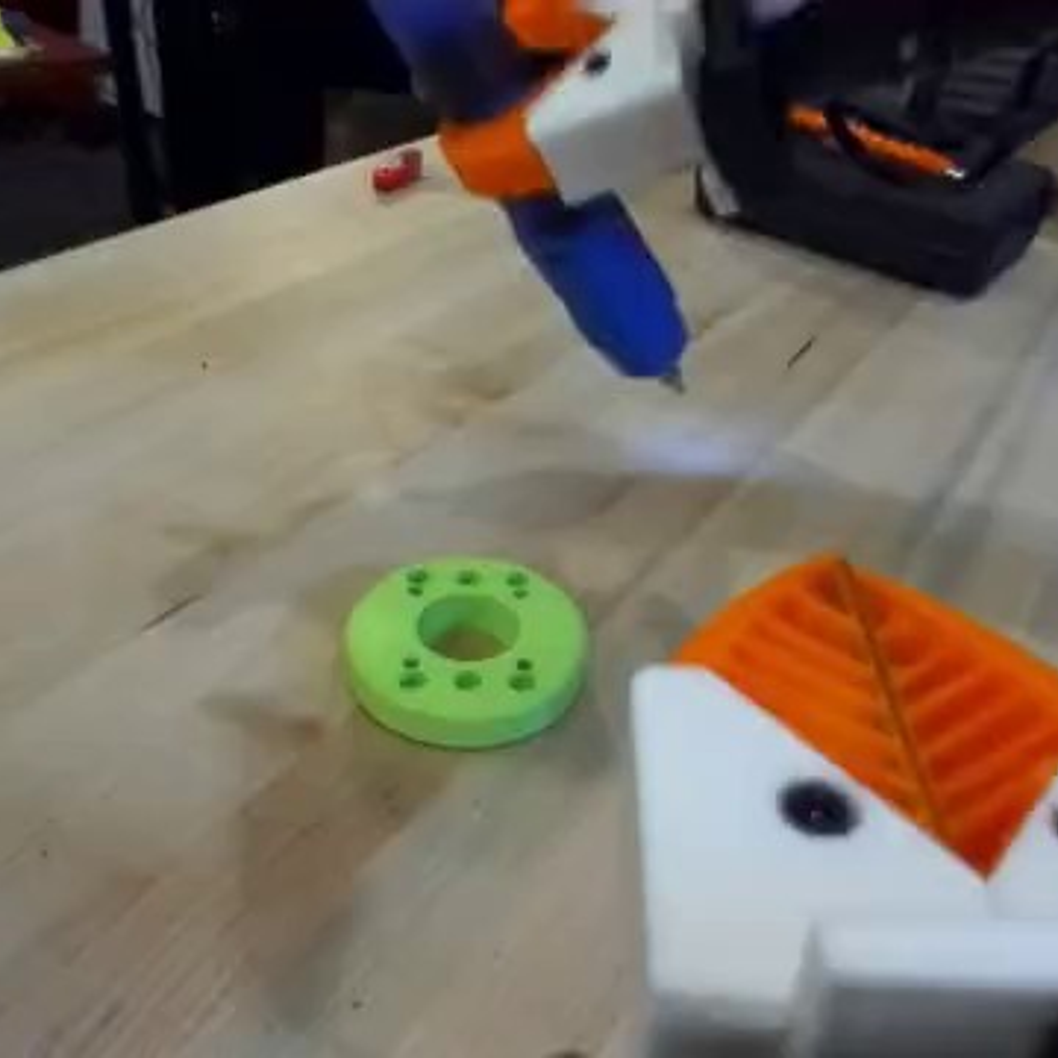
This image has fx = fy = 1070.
gripper opening for the green disc at 465,630: 9cm
the green disc at 465,630 z distance from camera: 42cm
